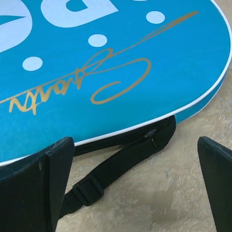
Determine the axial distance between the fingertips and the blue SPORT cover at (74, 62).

0.081m

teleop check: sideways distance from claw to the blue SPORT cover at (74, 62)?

0.057m left

